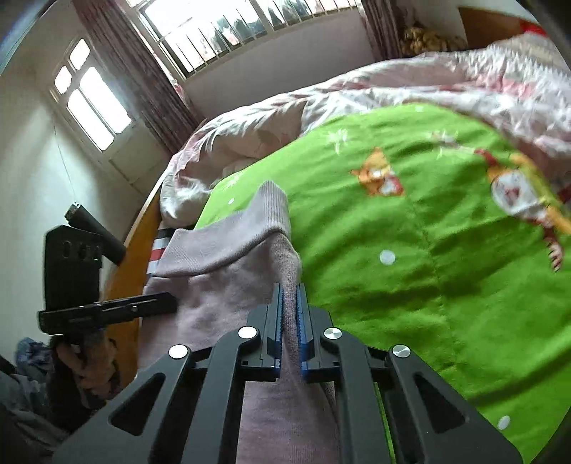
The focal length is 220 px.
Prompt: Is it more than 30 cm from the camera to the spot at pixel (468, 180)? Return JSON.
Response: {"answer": false}

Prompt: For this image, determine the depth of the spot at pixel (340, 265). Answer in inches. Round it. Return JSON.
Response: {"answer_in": 6}

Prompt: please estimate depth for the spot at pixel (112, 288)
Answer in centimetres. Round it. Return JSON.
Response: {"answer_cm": 43}

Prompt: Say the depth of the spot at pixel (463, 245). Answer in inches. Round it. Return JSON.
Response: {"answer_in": 4}

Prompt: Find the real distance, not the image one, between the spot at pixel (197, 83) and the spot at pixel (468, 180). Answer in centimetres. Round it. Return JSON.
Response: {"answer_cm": 187}

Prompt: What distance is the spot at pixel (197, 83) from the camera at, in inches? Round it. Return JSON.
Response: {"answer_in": 52}

